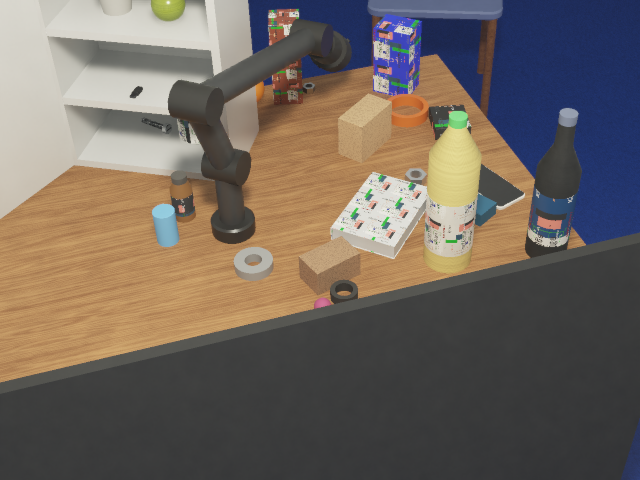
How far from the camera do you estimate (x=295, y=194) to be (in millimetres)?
1895

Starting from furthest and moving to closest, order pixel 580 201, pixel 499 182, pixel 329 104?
1. pixel 580 201
2. pixel 329 104
3. pixel 499 182

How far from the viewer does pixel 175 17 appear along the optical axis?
1763mm

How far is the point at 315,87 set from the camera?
2.19 meters

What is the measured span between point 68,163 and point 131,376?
2.714ft

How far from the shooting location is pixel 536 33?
12.609ft

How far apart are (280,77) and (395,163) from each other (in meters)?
0.34

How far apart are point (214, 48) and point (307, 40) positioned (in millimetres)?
190

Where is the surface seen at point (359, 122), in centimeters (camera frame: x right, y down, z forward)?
(8.0, -23.9, 191.8)

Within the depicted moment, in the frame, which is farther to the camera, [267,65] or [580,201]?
[580,201]

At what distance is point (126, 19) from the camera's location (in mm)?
1795

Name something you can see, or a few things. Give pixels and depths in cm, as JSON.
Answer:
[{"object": "box", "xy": [364, 128], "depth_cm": 191.6}]

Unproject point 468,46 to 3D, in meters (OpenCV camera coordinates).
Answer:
(0.596, -0.776, 3.781)

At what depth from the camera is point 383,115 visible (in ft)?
6.44

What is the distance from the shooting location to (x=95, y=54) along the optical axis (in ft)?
6.57

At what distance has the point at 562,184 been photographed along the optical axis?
160.1 centimetres

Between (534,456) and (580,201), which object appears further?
(580,201)

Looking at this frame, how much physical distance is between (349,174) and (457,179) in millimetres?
410
